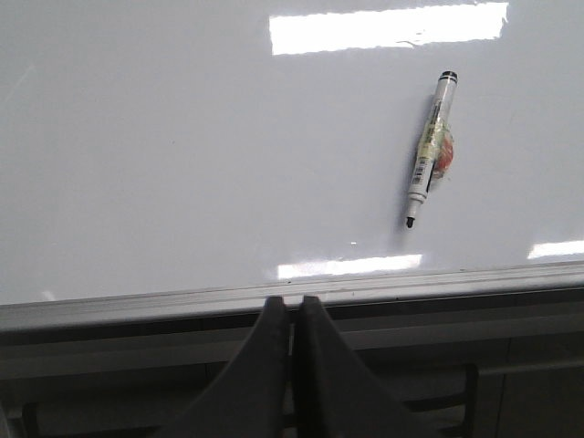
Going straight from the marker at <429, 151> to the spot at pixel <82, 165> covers 11 in.
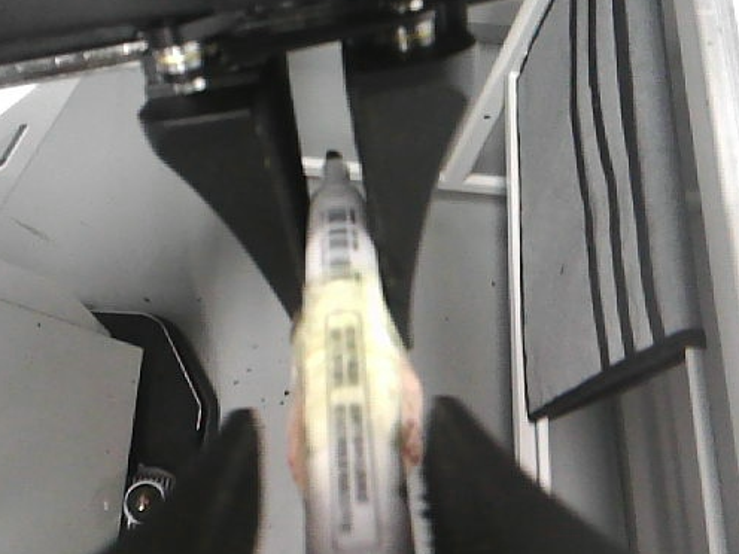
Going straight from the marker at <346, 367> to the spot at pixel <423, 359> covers 41 in.
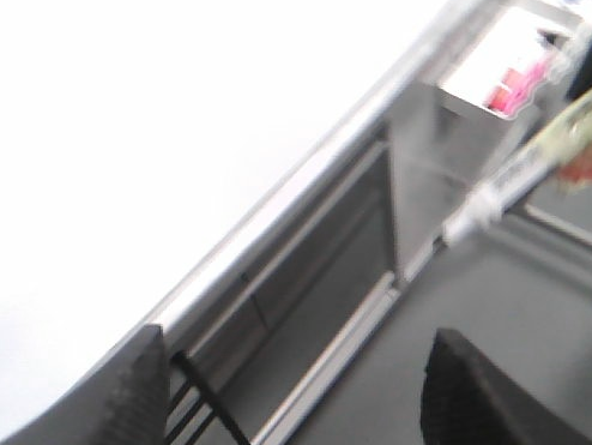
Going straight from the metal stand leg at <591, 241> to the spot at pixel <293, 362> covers 26 in.
